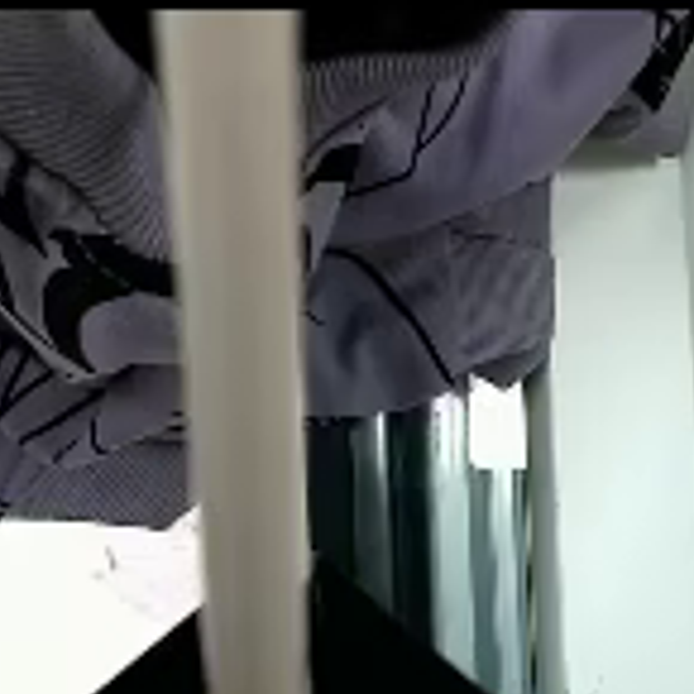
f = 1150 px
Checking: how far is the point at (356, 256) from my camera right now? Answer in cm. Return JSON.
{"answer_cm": 35.3}
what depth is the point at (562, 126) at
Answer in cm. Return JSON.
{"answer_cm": 32.6}
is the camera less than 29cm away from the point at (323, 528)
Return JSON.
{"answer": false}
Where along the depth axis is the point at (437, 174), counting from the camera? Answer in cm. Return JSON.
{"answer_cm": 32.5}
